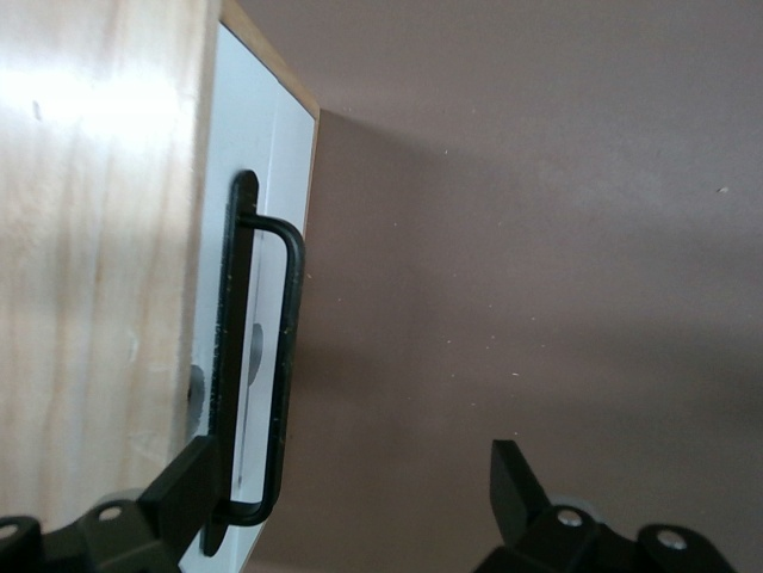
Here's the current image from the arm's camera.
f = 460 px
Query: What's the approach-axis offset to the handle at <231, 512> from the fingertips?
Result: 2.2 in
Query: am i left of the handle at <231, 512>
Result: no
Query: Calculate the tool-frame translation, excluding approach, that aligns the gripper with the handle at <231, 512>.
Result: 2.6 in left, then 2.0 in down
